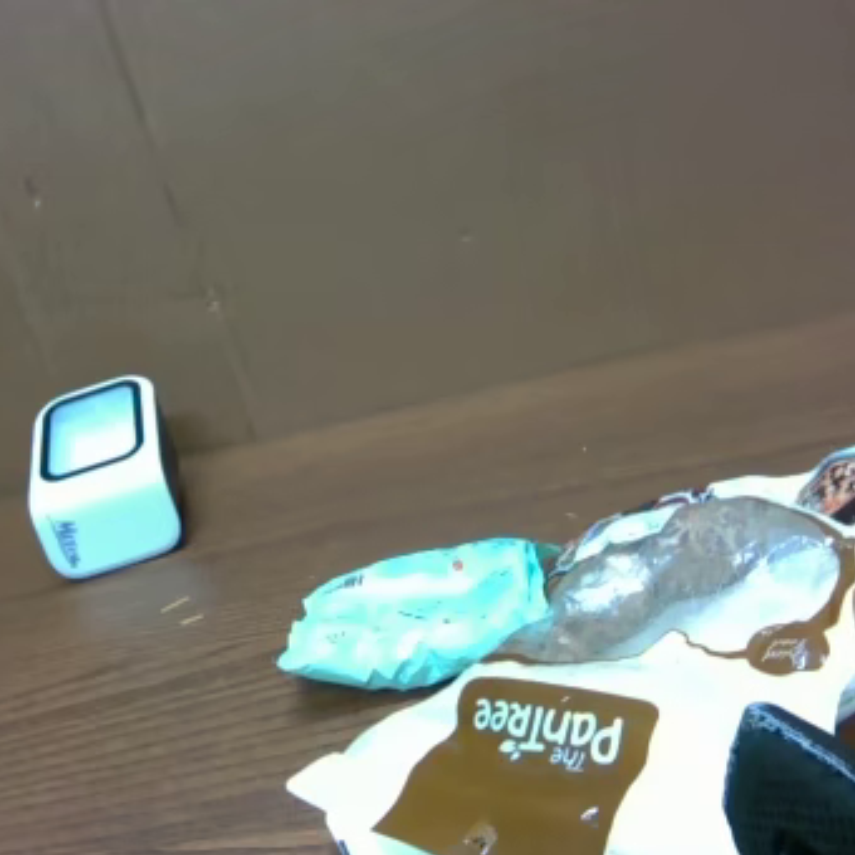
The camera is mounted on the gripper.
**In order to align with the brown label at (514, 793), should the arm translate left or right? Tell me briefly.**
right

**how much to nudge the hand left or right for the teal packet
Round it. Tell me briefly.**
Estimate: 4 cm to the right.

**find the forward offset of the teal packet from the fingertips along the approach axis
Round it. Tell me briefly.**
Approximately 23 cm.

**Still short of the brown label at (514, 793) after the jaws advance 4 cm straight ahead? (Y/N)**
Y.

